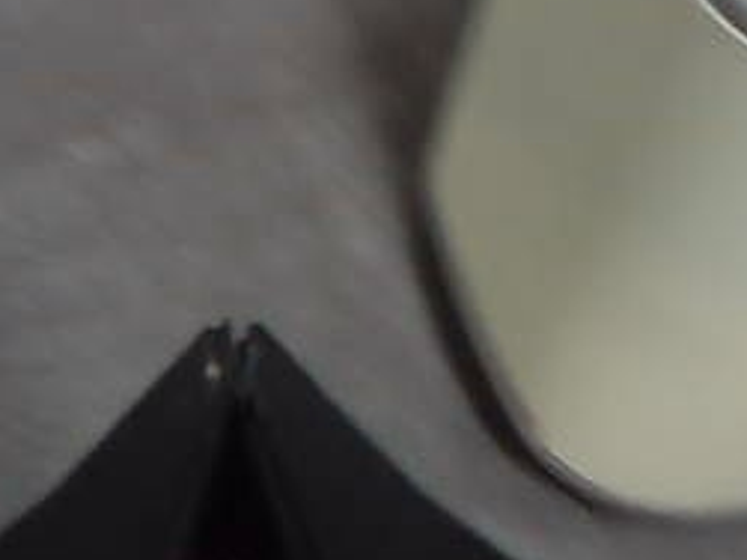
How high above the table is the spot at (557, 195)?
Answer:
9.0 cm
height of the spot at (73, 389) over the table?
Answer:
0.0 cm
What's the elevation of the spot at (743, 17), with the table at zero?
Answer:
17.4 cm
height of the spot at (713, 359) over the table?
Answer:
8.7 cm
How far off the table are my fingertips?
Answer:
22.6 cm
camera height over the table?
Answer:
33.3 cm
